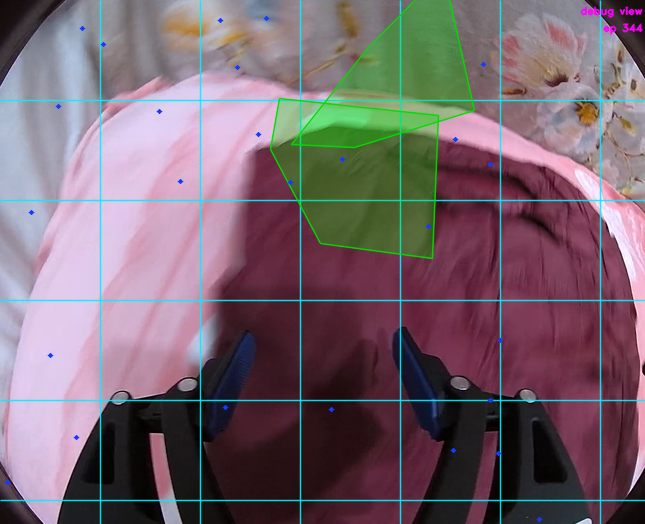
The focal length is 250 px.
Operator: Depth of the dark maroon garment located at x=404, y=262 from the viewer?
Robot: 17.2 cm
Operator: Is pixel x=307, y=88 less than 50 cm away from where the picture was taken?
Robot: yep
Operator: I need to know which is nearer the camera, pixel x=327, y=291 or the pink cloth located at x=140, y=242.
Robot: pixel x=327, y=291
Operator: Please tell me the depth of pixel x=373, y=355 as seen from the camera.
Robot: 13.7 cm
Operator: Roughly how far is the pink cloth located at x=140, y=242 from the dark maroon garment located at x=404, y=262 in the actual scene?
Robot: 23.7 cm
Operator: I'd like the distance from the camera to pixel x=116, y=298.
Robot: 17.0 cm
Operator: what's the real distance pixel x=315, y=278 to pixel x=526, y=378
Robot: 17.0 cm
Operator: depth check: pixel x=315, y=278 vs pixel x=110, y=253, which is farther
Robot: pixel x=110, y=253
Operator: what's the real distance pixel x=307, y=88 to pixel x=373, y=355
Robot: 44.3 cm
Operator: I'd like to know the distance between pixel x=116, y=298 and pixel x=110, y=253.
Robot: 5.5 cm
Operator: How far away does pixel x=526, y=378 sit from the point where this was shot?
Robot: 11.9 cm
